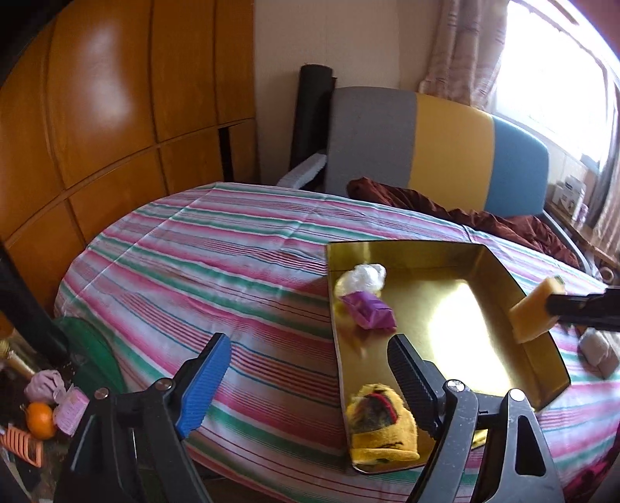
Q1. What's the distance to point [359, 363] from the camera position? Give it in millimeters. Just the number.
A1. 233

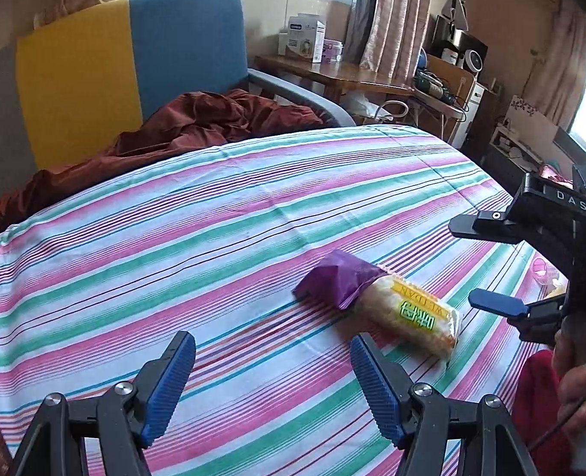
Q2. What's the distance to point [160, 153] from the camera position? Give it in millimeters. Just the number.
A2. 332

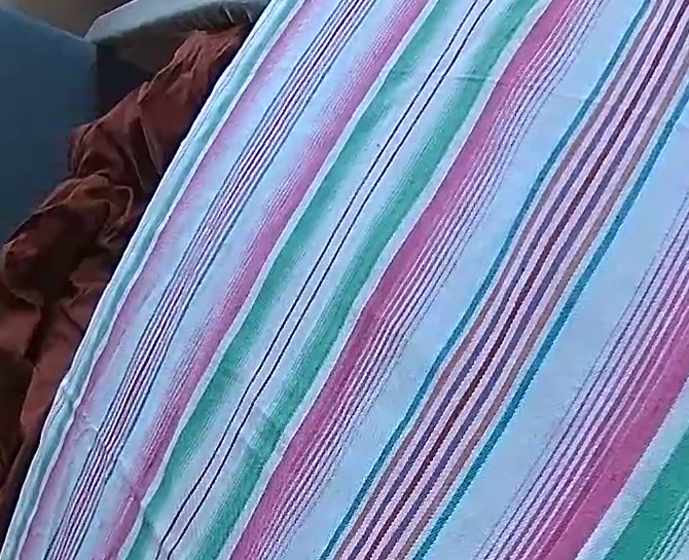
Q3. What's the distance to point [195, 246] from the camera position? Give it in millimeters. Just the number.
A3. 322

